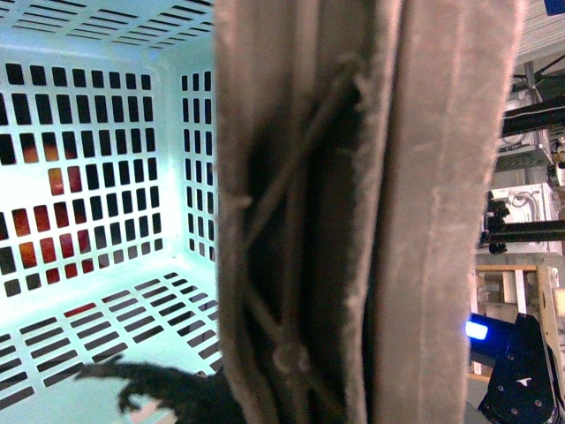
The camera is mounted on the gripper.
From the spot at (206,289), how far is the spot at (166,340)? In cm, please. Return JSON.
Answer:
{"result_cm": 6.3}
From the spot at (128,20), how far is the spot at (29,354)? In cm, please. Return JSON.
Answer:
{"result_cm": 24.1}
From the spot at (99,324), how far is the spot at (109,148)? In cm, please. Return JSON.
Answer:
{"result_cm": 14.7}
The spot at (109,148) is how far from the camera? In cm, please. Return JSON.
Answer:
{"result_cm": 30.1}
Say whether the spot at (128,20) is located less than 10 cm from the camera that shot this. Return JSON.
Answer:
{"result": false}
